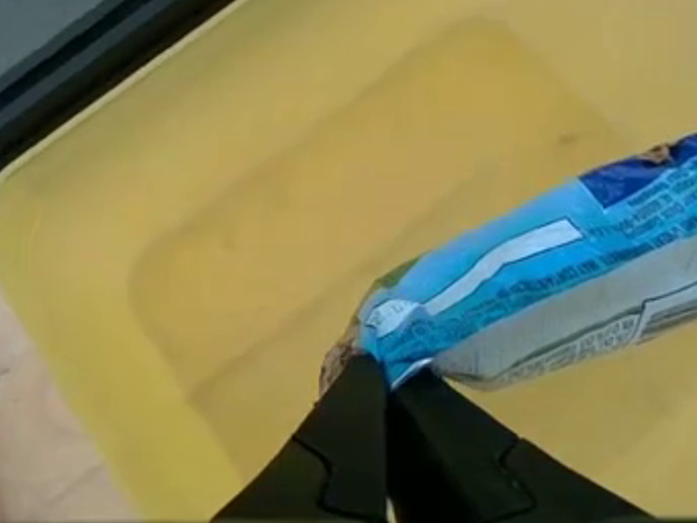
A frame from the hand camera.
From where the picture was taken, the yellow tray located at <166, 274> is about 22.8cm away.
Looking through the camera, pixel <299, 113> is about 24.0cm away.
Measured from the camera, pixel <152, 401> is 21.6cm away.
Of the pair pixel <166, 479> and pixel <166, 62>, the one farther out is pixel <166, 62>.
The 3D distance between pixel <166, 479> and pixel <152, 401> comes to 2.6cm.
The range from the camera to pixel <76, 477> is 21.2cm.
From where the picture was taken, pixel <350, 43> is about 24.6cm away.
